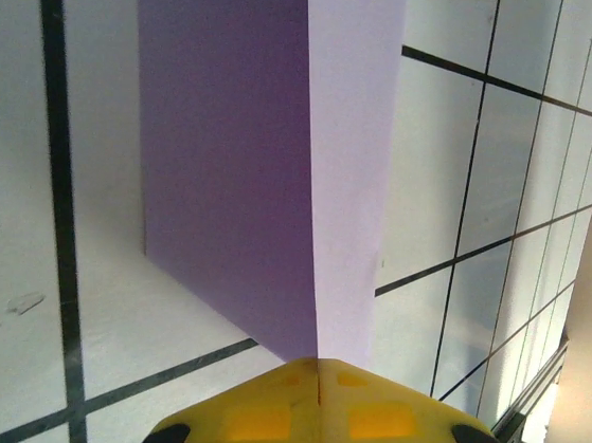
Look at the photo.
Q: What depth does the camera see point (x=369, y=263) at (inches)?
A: About 6.8 in from the camera.
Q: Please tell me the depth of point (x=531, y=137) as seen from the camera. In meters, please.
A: It's about 0.285 m away.
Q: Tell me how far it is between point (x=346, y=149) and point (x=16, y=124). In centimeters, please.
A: They're about 9.7 cm apart.
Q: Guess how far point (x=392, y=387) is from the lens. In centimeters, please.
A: Approximately 7.5 cm.
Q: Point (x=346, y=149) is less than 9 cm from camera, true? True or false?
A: false
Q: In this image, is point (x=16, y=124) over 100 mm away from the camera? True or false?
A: false
